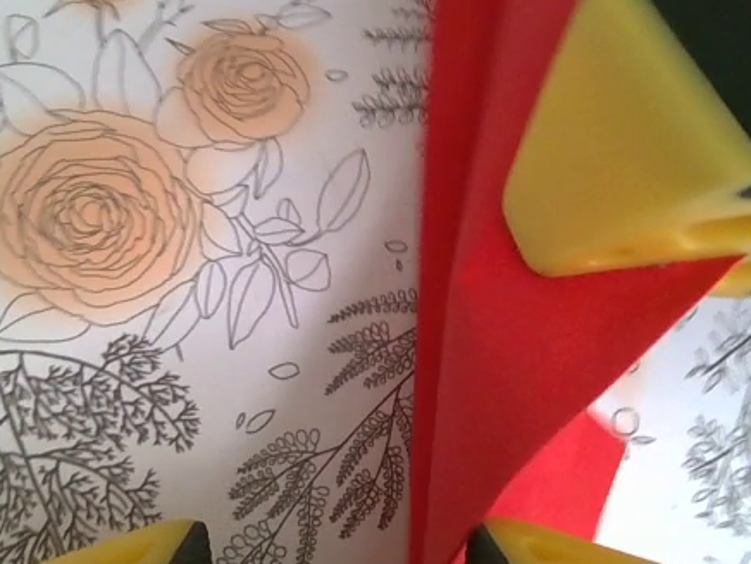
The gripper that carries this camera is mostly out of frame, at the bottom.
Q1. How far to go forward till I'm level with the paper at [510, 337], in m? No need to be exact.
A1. Approximately 0.02 metres.

